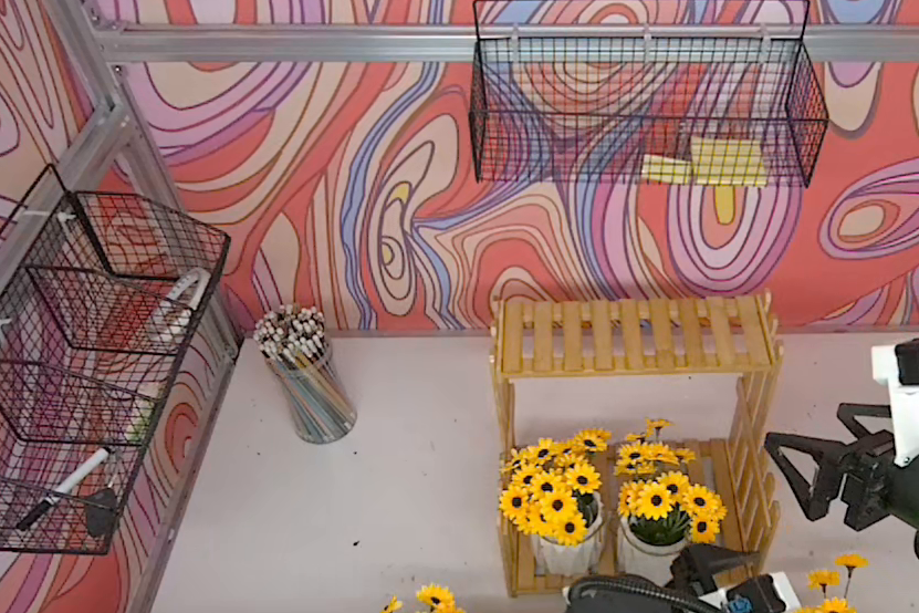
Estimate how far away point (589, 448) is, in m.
0.86
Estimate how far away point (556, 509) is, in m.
0.81
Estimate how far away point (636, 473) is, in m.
0.86
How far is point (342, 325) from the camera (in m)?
1.25
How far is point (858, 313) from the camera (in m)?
1.26
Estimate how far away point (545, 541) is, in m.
0.90
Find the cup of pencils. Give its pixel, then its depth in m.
(305, 341), 0.964 m
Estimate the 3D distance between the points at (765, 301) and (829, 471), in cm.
30.8
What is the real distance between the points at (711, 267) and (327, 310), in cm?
58.0
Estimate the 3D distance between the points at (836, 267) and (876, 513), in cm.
64.8
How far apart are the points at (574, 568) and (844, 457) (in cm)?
40.4
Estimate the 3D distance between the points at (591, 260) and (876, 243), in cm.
41.1
